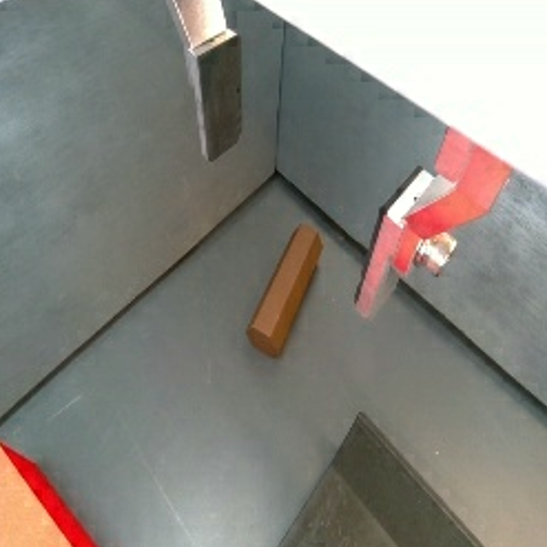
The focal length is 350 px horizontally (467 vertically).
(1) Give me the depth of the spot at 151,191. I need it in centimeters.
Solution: The camera is 33 centimeters from the spot at 151,191.
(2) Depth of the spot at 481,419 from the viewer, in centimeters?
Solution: Somewhere near 29 centimeters.
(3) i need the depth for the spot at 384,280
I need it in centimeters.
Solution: 12 centimeters from the camera.
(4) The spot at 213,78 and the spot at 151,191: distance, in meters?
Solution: Somewhere around 0.21 meters.
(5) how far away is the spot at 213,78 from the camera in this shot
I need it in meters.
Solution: 0.14 meters.
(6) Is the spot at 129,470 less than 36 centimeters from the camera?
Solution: yes
